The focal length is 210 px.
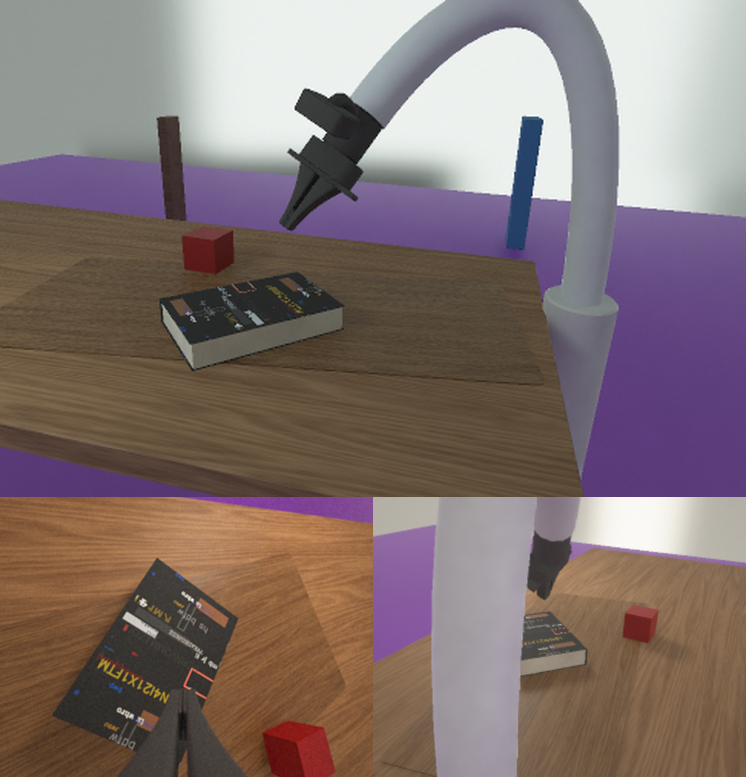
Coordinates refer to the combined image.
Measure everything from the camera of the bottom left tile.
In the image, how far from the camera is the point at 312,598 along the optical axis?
1.267ft

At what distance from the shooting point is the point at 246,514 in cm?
35.0

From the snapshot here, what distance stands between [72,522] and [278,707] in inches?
13.49

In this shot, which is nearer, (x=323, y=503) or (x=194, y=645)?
(x=194, y=645)

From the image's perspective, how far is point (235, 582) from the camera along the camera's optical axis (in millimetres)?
310

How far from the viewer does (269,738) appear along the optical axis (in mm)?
272

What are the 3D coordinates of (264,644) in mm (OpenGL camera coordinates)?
(114, -11, -313)

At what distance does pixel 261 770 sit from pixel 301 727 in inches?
2.92

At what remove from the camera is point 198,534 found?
299mm

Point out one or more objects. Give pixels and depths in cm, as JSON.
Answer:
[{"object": "book", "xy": [149, 659], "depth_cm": 20.4}, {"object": "cube", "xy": [299, 752], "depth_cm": 23.6}]

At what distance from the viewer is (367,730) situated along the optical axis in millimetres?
385

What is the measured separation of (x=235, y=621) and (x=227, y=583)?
0.241 feet

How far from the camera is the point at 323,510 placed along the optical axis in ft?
6.618

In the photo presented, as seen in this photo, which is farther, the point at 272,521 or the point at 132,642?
the point at 272,521

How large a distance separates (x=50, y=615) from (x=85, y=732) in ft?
0.370

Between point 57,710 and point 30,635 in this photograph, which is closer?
point 57,710

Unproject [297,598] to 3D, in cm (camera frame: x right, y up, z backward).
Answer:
(19.0, 6.7, -36.5)

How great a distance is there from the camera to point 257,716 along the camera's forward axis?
28.4 centimetres
